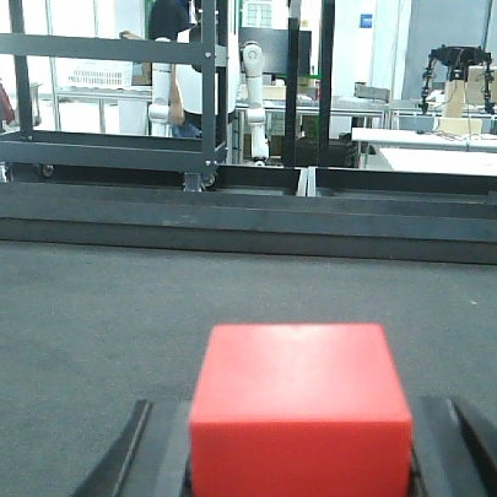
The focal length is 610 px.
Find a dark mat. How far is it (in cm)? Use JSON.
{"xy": [47, 344], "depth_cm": 69.7}
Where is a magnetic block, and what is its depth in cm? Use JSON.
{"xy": [301, 453], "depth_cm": 8.8}
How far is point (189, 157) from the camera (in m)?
1.649
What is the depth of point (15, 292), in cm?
82.9
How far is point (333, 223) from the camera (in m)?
1.004
